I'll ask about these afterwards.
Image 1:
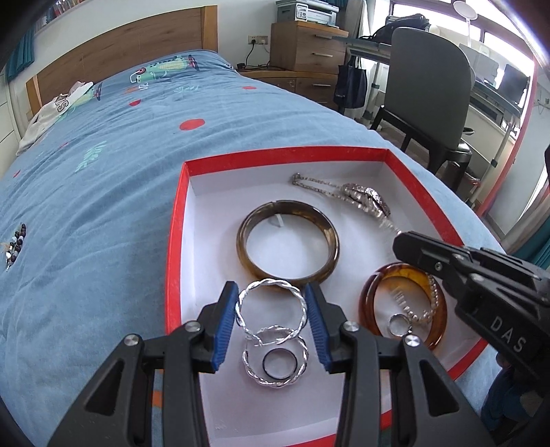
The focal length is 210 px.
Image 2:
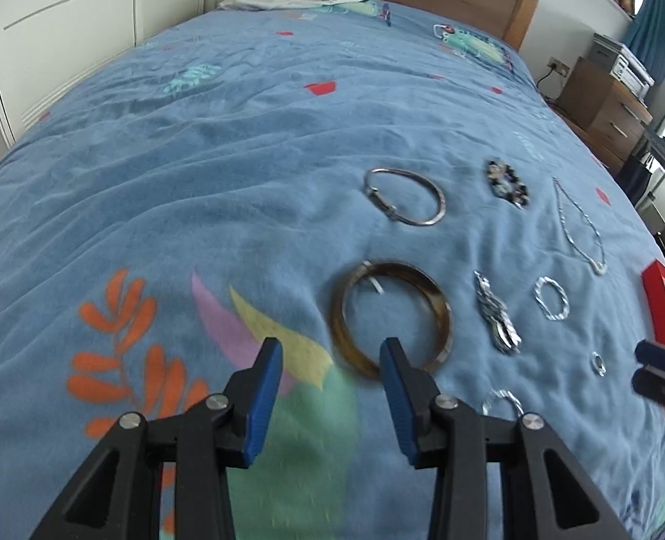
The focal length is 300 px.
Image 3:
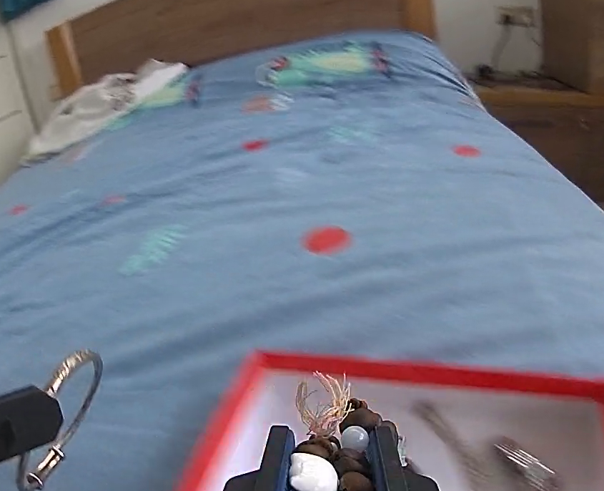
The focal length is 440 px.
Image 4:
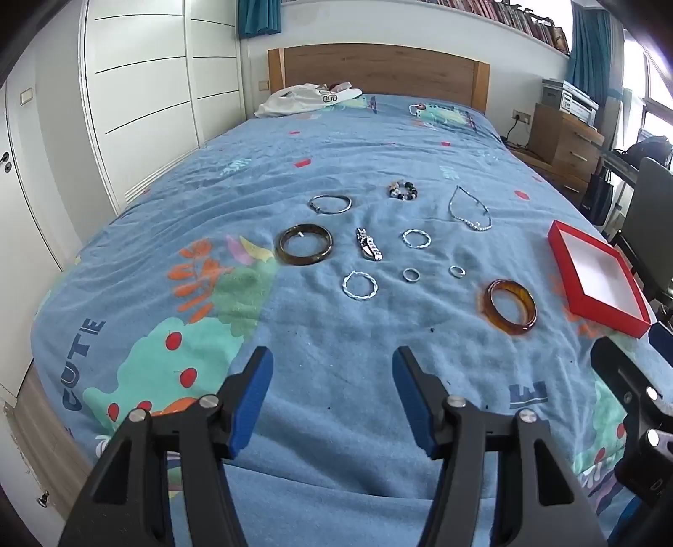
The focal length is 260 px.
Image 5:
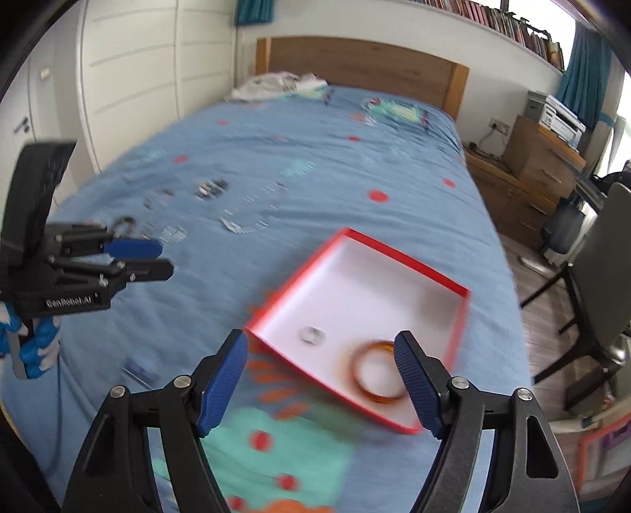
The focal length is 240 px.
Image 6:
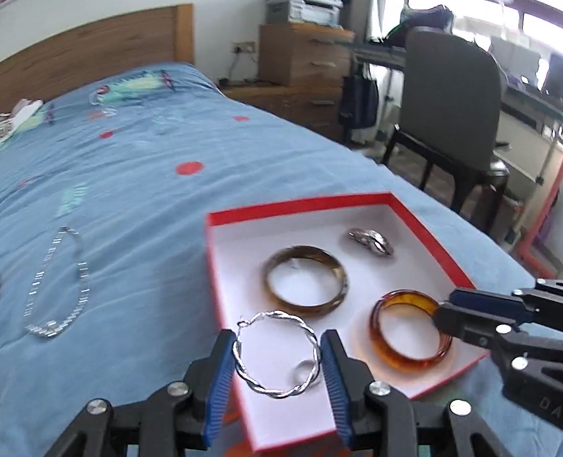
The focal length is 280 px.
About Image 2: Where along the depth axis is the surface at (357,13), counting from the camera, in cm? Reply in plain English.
The camera's distance to the surface at (357,13) comes out to 84.4 cm.
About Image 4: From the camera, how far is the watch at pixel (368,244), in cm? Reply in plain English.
The distance between the lens and the watch at pixel (368,244) is 33.5 cm.
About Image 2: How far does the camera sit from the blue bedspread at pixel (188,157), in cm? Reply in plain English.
The range from the camera to the blue bedspread at pixel (188,157) is 21.3 cm.
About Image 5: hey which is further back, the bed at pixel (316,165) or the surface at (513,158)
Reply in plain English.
As for the bed at pixel (316,165) and the surface at (513,158), the farther away is the surface at (513,158).
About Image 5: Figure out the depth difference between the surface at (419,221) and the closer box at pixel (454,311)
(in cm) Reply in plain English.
Along the optical axis, the surface at (419,221) is offset behind the box at pixel (454,311) by 14.4 cm.
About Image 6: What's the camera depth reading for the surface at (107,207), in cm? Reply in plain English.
The surface at (107,207) appears at a camera distance of 32.2 cm.
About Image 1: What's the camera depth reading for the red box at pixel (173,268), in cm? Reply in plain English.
The estimated depth of the red box at pixel (173,268) from the camera is 10.7 cm.
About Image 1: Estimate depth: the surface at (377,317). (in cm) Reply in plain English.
Measured from the camera, the surface at (377,317) is 11.9 cm away.
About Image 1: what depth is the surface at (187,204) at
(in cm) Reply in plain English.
Seen from the camera, the surface at (187,204) lies at a depth of 15.2 cm.
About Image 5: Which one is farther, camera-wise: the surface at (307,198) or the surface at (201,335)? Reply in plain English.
Between the surface at (307,198) and the surface at (201,335), the greater distance from the camera belongs to the surface at (307,198).
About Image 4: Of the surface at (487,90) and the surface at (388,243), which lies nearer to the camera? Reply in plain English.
Looking at the surface at (487,90) and the surface at (388,243), what sits nearer the lens is the surface at (388,243).
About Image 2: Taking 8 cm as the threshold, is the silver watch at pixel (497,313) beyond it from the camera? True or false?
true
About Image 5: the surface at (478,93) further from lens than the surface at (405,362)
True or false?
true
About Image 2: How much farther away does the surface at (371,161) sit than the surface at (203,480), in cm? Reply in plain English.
The front-to-back separation from the surface at (203,480) back to the surface at (371,161) is 20.0 cm.
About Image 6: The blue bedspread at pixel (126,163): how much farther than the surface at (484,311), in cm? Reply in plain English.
Measured from the camera, the blue bedspread at pixel (126,163) sits behind the surface at (484,311) by 30.3 cm.
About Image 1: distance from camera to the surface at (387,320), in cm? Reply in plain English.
In camera coordinates, the surface at (387,320) has a depth of 11.7 cm.
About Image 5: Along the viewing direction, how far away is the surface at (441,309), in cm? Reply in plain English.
From where the picture was taken, the surface at (441,309) is about 30.8 cm away.
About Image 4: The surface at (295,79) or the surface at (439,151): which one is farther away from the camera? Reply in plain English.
Of the surface at (295,79) and the surface at (439,151), the more distant from the viewpoint is the surface at (295,79).
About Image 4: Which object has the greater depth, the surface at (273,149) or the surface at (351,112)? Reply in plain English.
Depth comparison of the surface at (273,149) and the surface at (351,112): the farther is the surface at (351,112).
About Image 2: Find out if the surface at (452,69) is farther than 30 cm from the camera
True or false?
true
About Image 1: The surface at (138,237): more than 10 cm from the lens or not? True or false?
true
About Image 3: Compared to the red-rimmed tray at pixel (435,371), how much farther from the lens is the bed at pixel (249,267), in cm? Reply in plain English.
The extra depth of the bed at pixel (249,267) over the red-rimmed tray at pixel (435,371) is 19.4 cm.
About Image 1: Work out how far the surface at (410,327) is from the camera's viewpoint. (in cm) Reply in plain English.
The surface at (410,327) appears at a camera distance of 11.2 cm.
